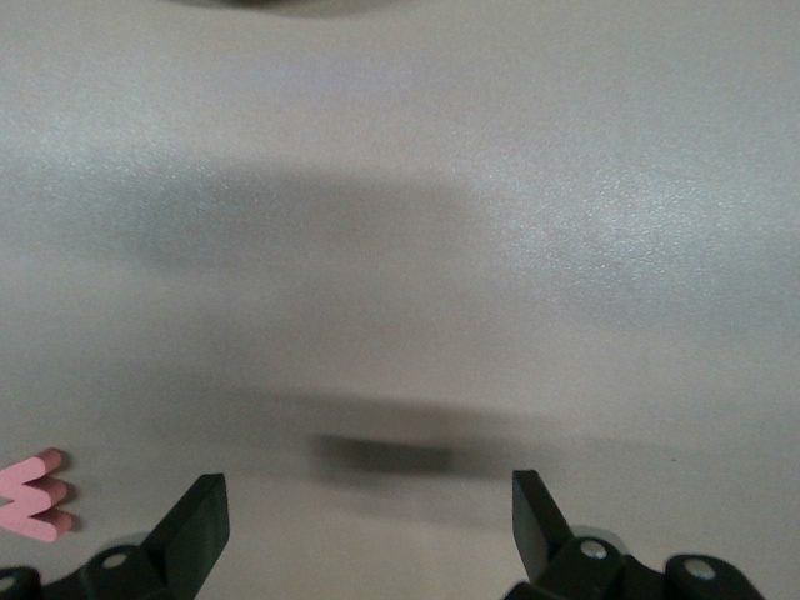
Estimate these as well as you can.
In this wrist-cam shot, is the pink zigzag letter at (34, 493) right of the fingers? no
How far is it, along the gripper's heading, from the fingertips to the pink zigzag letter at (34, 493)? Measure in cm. I'd say 2.3 cm.
